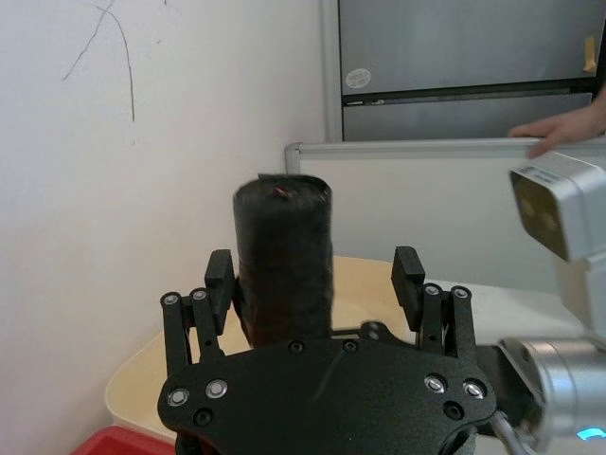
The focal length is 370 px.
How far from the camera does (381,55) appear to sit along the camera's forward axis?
1055mm

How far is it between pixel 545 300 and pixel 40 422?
770 millimetres

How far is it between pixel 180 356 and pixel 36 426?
1.029ft

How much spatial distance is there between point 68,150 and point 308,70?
0.697 metres

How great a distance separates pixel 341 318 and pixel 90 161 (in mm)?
422

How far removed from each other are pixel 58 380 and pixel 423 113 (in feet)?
3.381

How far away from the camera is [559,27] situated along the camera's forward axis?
903 mm

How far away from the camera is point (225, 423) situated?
3.89 inches

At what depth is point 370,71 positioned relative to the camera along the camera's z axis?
3.534 ft

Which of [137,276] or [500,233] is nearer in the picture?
[137,276]

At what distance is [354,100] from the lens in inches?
43.90

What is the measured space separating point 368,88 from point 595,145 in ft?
1.974

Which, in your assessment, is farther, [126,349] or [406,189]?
[406,189]

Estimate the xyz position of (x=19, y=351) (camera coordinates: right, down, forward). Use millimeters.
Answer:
(-248, 107, 324)

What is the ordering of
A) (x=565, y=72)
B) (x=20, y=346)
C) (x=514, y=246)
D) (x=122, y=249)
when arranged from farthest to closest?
(x=565, y=72), (x=514, y=246), (x=122, y=249), (x=20, y=346)

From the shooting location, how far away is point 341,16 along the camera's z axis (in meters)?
1.062

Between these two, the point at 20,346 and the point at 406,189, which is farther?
the point at 406,189

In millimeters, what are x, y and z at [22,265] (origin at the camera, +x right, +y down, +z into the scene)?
(-245, 32, 323)

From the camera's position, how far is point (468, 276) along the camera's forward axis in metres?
0.808

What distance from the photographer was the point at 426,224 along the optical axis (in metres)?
0.807

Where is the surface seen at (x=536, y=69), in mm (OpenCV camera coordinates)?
(595, -404, 937)

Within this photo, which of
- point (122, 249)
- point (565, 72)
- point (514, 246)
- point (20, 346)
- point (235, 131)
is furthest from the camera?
point (565, 72)

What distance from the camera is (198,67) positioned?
0.515 meters
